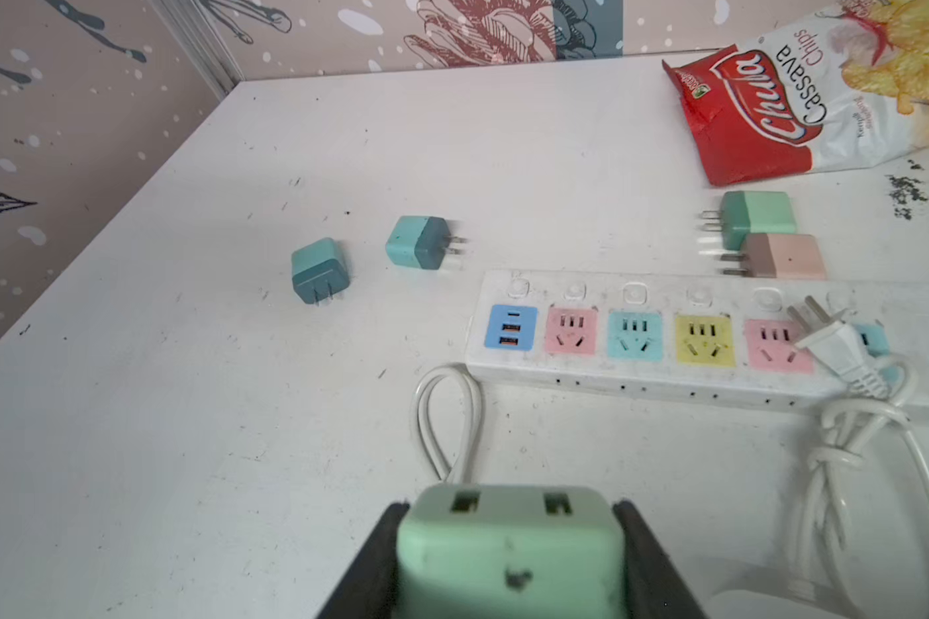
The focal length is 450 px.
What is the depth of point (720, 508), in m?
0.25
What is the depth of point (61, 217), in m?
0.56
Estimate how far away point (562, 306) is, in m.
0.32
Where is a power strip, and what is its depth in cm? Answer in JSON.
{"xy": [665, 337], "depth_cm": 28.8}
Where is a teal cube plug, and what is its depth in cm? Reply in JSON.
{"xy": [320, 274], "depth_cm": 38.5}
